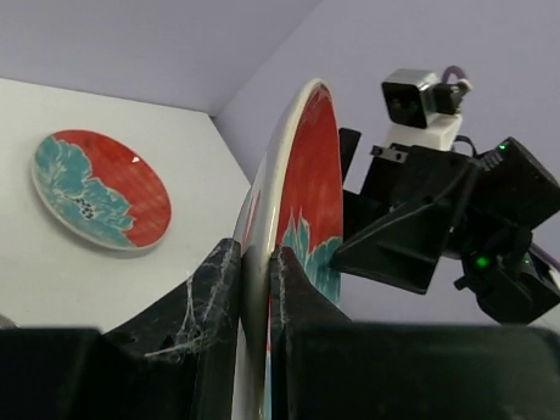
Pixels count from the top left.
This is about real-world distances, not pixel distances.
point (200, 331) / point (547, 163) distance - 32.6 in
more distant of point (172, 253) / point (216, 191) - point (216, 191)
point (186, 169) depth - 35.7 in
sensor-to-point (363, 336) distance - 1.4 in
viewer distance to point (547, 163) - 30.4 in
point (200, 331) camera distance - 3.2 in
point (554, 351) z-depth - 1.3 in
